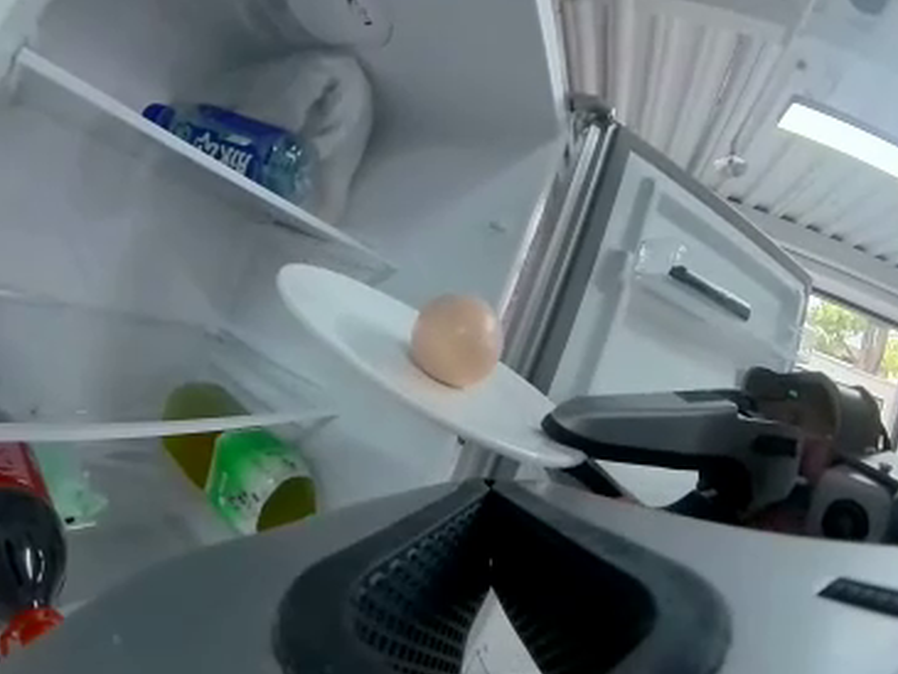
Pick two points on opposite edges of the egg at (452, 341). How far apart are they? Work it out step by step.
Physical size ≈ 3.8 cm
Opposite edges: (412, 341), (500, 341)
Apparent size = 500 − 412 = 88 px
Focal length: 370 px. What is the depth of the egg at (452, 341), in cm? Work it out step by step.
Distance = focal length × physical size / apparent size = 370 × 3.8 / 88 = 16.0 cm
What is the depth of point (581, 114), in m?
0.44
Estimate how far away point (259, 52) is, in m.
0.37
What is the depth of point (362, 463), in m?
0.43
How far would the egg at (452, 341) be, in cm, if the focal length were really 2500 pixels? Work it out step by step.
Distance = focal length × physical size / apparent size = 2500 × 3.8 / 88 = 108.0 cm
